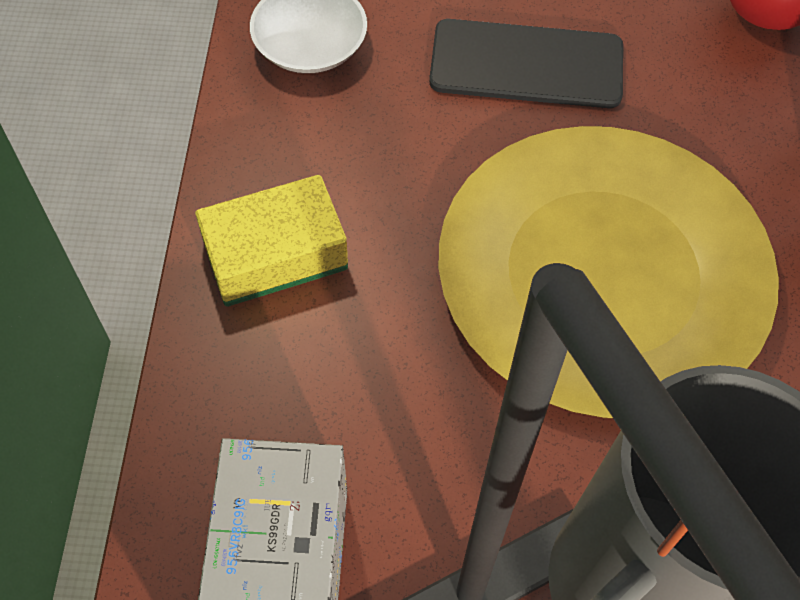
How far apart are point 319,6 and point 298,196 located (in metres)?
0.20

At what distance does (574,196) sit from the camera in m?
0.76

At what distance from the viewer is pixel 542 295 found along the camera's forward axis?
0.963 ft

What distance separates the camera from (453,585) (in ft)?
2.02

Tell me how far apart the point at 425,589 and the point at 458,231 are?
0.24 meters

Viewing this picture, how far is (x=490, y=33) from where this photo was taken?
0.82 meters

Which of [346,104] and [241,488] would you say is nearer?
[241,488]

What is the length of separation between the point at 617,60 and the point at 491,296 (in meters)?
0.23

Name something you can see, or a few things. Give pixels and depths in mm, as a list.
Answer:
- sponge (273,240): 694 mm
- bowl (308,32): 828 mm

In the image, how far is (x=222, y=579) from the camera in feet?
1.79

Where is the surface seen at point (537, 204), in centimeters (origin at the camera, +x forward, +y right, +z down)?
(75.1, 9.7, -6.8)

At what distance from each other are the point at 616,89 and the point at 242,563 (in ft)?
1.50

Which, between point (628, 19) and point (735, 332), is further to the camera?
point (628, 19)

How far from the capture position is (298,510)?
0.56m

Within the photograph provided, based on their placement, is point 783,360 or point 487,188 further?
point 487,188

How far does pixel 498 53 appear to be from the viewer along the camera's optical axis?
81.4 cm

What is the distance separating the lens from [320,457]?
1.902 ft

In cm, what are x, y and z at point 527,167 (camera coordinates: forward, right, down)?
(75.7, 9.1, -9.5)
